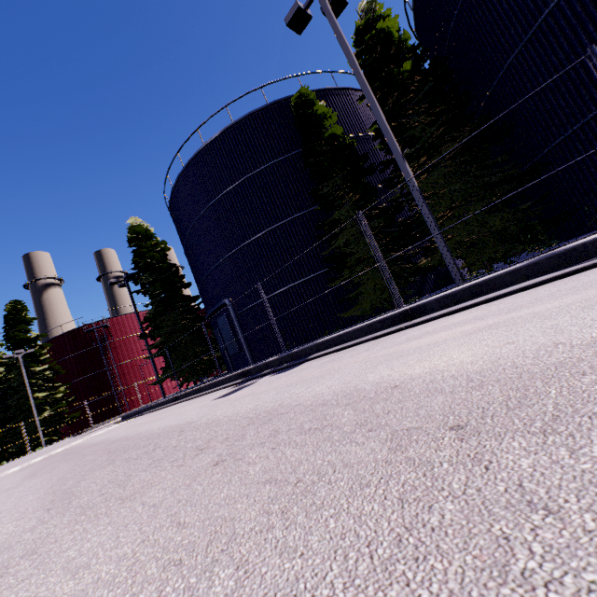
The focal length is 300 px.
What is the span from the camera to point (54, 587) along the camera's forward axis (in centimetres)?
102

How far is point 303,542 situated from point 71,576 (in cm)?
94

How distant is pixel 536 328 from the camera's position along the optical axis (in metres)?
1.74

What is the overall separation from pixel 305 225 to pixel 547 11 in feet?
33.3

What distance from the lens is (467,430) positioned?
0.94m

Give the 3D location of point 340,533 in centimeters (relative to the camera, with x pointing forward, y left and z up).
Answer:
(71, -10, -56)

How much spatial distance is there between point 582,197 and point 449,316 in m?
9.17

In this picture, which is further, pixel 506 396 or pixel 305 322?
pixel 305 322

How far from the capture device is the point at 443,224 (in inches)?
487

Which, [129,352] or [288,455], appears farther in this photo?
[129,352]

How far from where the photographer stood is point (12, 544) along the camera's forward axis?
1.73m

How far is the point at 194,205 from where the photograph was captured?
17.6 meters

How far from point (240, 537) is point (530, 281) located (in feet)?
13.3

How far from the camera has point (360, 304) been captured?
12375 millimetres

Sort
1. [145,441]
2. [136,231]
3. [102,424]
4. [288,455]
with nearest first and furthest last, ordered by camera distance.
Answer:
[288,455] < [145,441] < [136,231] < [102,424]

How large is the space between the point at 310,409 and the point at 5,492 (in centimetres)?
596

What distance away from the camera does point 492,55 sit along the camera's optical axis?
10188 mm

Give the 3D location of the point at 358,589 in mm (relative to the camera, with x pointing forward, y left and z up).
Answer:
(550, -111, -535)

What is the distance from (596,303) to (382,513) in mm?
1926

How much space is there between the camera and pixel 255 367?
7801 mm

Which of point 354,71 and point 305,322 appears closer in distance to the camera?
point 354,71

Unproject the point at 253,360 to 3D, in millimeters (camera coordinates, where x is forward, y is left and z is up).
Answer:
(15812, 2397, -3286)

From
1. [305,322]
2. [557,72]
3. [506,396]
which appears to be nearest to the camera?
[506,396]
